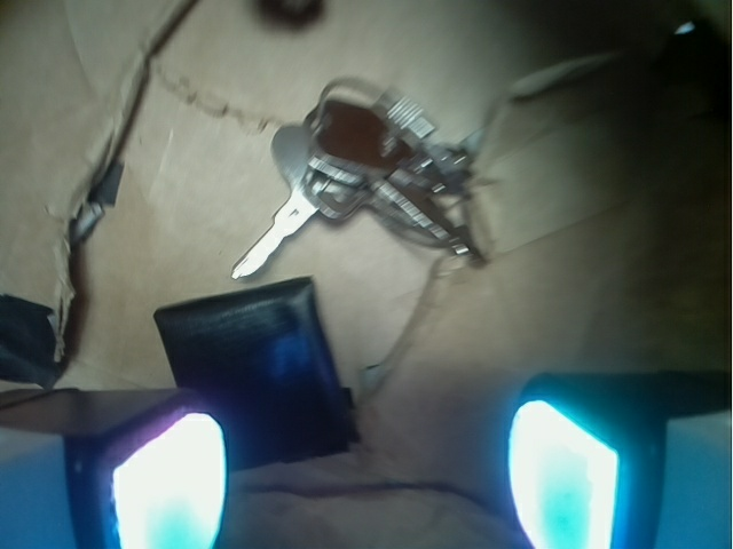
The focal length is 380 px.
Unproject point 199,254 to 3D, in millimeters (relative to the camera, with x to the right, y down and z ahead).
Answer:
(-45, -8, 114)

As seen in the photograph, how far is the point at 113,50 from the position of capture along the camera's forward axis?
0.11m

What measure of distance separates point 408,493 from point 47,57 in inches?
6.99

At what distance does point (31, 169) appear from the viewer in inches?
4.23

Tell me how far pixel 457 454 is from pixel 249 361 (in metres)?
0.07

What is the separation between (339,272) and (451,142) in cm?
5.3

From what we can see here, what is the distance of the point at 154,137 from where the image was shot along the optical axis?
0.364ft

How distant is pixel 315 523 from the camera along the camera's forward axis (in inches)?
4.48

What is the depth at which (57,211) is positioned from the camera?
0.352 feet

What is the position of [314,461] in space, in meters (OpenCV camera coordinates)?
(-0.011, 0.057, 0.116)

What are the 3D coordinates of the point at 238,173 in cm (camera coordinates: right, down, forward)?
(-3.3, -3.2, 11.3)

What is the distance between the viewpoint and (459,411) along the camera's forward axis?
0.387 feet

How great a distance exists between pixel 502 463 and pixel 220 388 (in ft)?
0.30

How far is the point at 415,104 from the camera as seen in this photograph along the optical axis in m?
0.11

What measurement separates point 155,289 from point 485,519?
4.92 inches

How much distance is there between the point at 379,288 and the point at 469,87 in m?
0.07

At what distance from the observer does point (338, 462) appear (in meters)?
0.12

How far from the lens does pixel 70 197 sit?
0.11 m
